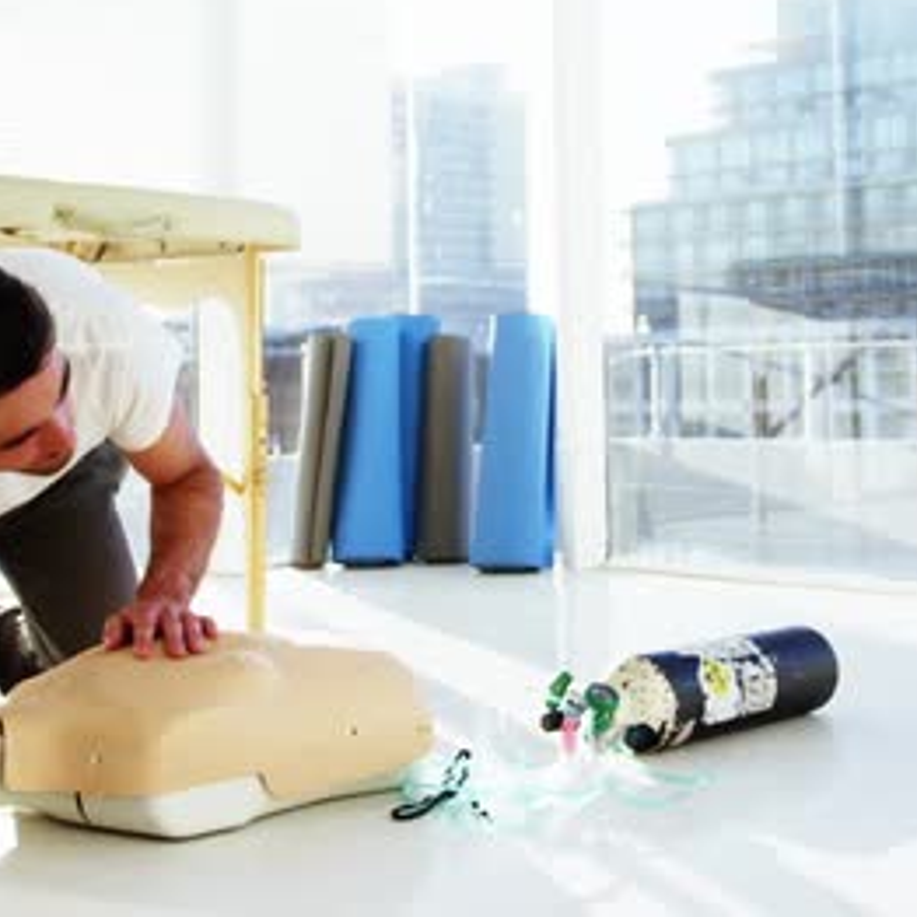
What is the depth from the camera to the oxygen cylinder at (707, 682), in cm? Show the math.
Opposite edges: (543, 730), (836, 655)
True size across the view ≈ 43.8 cm
Apparent size = √((836 - 543)² + (730 - 655)²) = 302 px
Focal length ≈ 1520 px
Depth = focal length × true size / apparent size = 1520 × 43.8 / 302 = 220.5 cm
